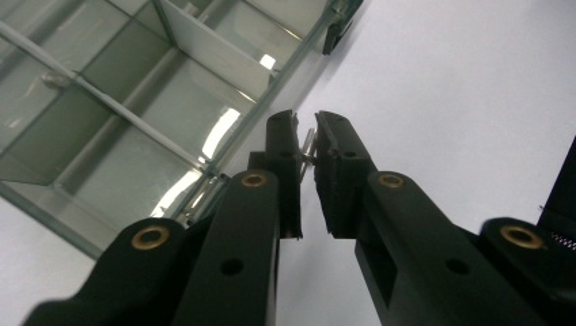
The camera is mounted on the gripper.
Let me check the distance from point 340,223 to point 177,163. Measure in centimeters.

It comes to 9.9cm.

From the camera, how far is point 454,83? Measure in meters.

0.187m.

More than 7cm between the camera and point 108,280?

No.

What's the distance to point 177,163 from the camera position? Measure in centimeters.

Estimated at 15.4cm.

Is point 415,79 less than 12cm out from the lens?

No.

